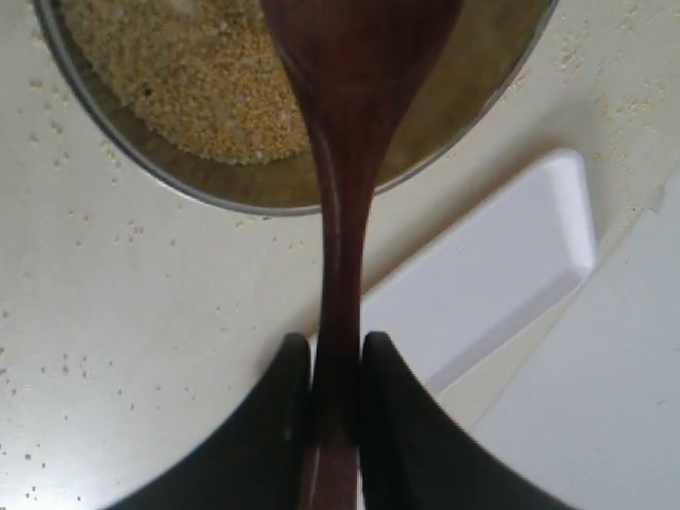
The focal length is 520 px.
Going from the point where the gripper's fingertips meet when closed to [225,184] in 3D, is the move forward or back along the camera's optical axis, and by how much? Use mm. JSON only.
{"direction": "forward", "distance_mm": 32}

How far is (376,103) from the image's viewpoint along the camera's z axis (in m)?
0.100

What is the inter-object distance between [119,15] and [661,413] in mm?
489

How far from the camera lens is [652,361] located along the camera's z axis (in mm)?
440

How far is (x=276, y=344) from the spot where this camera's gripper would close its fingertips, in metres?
0.204

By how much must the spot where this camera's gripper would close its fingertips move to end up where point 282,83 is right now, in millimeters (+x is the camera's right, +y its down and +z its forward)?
(-16, -77, 38)

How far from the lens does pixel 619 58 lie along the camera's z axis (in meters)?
0.298

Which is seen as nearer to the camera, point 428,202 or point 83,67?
point 83,67

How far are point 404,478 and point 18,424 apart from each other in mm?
262

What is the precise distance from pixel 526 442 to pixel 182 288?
445mm

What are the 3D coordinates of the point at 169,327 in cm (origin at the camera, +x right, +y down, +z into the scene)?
(-8.5, 4.8, 26.5)

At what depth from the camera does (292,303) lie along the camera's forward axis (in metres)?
0.299

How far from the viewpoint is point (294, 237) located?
0.265m

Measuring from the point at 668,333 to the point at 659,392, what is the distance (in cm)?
5.1

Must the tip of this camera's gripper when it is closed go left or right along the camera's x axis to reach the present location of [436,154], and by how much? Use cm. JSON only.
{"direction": "right", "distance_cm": 3.3}

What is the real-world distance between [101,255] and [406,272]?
17.6 centimetres

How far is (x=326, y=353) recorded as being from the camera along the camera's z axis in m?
0.102

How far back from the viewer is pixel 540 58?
26.6cm

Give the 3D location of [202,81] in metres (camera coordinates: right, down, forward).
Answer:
(-0.037, -0.041, 0.142)

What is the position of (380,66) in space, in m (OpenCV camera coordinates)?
(0.008, -0.032, 0.100)

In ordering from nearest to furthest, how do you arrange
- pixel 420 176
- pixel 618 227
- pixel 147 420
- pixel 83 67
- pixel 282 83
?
pixel 83 67 → pixel 282 83 → pixel 420 176 → pixel 147 420 → pixel 618 227

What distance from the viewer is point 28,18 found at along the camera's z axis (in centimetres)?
15.5

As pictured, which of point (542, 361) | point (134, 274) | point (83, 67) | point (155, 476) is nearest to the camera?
point (83, 67)

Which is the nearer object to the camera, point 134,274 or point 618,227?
point 134,274

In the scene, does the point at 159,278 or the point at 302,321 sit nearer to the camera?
the point at 159,278

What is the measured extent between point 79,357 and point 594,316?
1.403 ft

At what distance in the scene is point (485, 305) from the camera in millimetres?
415
